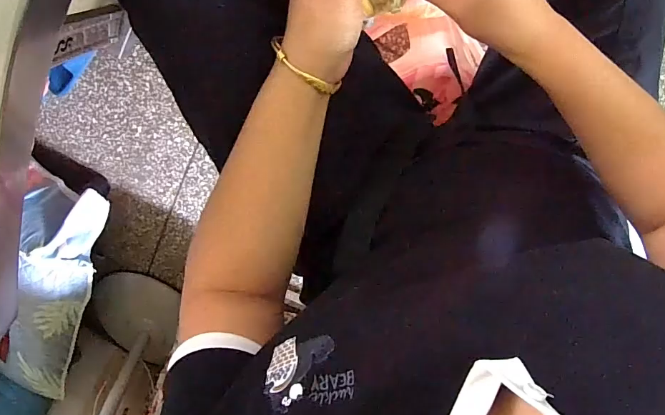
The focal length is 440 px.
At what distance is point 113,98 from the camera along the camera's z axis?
2.858 ft

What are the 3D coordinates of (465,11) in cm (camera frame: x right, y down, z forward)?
(8.4, -12.3, 25.2)

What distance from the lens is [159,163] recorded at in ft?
3.085

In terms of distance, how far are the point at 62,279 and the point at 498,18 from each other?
0.802 meters

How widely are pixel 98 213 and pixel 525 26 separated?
2.718ft

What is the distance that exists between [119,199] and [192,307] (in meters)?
0.795

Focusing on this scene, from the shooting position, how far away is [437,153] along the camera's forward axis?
0.374 metres

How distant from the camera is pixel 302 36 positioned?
0.905ft

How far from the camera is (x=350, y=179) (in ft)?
1.240

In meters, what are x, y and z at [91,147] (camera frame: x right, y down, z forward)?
(-0.573, -0.124, 0.928)

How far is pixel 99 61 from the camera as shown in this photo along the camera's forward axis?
2.722ft

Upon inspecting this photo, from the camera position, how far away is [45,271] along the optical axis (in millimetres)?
675

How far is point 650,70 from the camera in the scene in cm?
32.2

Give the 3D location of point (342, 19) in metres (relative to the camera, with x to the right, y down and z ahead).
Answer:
(0.006, -0.123, 0.271)

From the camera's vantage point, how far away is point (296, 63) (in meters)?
0.284

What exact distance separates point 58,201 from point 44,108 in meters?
0.318
